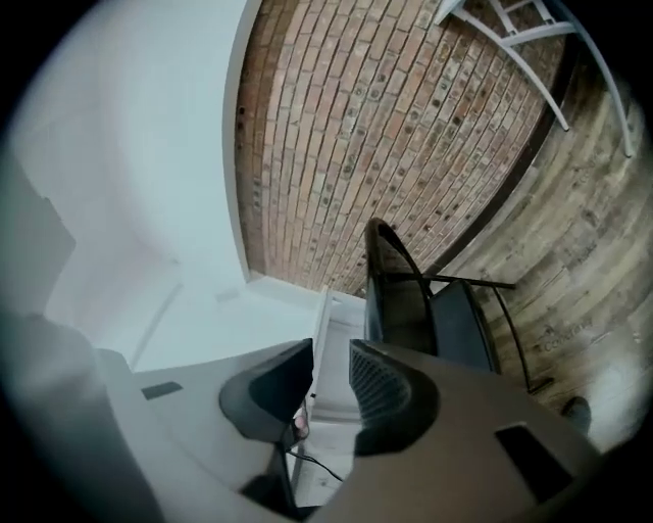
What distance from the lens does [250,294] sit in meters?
1.27

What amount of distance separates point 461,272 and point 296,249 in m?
1.10

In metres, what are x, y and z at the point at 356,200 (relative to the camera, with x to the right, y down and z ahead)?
(0.136, -0.331, 0.751)

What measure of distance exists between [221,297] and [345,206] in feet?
4.26

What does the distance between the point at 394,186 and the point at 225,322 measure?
153.1 centimetres

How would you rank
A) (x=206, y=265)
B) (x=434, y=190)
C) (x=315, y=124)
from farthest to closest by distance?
(x=206, y=265) > (x=434, y=190) > (x=315, y=124)

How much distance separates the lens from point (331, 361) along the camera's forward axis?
116.1 cm

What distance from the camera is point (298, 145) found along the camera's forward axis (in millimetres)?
598

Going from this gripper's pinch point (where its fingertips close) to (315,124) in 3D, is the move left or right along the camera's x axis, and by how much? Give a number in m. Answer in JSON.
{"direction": "left", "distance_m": 0.055}

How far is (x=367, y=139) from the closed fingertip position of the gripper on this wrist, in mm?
745

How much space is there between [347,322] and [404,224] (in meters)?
0.98

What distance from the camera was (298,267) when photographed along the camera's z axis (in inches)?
47.91

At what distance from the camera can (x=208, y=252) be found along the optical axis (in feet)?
3.48

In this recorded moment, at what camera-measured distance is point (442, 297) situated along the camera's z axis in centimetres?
46.2

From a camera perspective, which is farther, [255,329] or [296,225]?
[255,329]

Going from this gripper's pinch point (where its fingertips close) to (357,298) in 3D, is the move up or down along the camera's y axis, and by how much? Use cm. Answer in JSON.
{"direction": "down", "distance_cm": 17.5}

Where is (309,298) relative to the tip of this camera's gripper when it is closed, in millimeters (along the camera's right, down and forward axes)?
(-181, 258, 1275)

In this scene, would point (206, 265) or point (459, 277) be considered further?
point (206, 265)

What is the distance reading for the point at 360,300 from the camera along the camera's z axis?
39.81 inches

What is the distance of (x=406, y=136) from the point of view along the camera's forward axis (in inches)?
19.29

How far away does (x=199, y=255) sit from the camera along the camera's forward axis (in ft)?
3.68

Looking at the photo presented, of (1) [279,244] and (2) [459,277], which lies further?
(1) [279,244]

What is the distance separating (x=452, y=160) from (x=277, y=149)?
0.82 m

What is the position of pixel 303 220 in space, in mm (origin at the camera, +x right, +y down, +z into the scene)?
(-160, -269, 895)

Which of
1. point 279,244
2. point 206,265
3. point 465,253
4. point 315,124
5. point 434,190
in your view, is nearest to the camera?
point 315,124

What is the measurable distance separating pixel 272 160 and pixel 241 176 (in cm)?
23.2

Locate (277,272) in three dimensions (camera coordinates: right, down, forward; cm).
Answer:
(-47.4, 6.5, 132.3)
